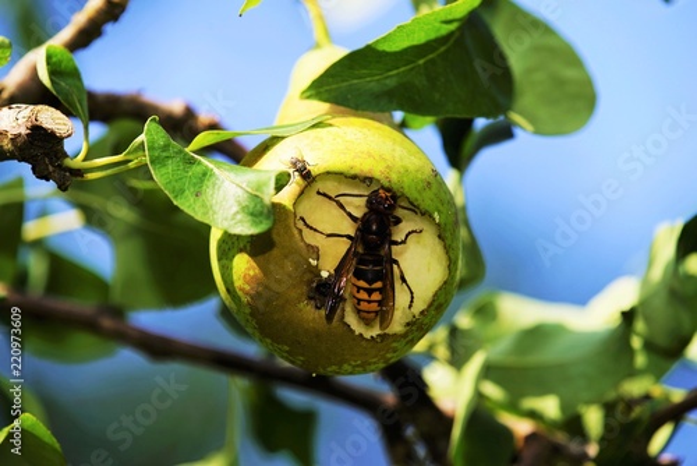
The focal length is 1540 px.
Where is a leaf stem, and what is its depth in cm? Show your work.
Position in the image: (96, 162)
Edges: (63, 165), (137, 158)
Span in pixels = sqrt((137 - 63)^2 + (165 - 158)^2) = 74 px
Real span: about 1.4 cm
Distance = focal length * real span / span in pixels = 1540 * 1.4 / 74 = 29.1 cm
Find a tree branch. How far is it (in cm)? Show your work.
Position in the image: (166, 115)
Edges: (88, 95), (246, 149)
Span in pixels = sqrt((246 - 88)^2 + (149 - 95)^2) = 167 px
Real span: about 4.1 cm
Distance = focal length * real span / span in pixels = 1540 * 4.1 / 167 = 37.8 cm
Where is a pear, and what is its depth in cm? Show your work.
Position in the image: (311, 256)
Edges: (331, 373), (345, 52)
Span in pixels = sqrt((345 - 331)^2 + (373 - 52)^2) = 321 px
Real span: about 6.2 cm
Distance = focal length * real span / span in pixels = 1540 * 6.2 / 321 = 29.7 cm
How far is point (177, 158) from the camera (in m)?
0.284
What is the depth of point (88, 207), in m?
0.447
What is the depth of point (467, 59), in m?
0.341
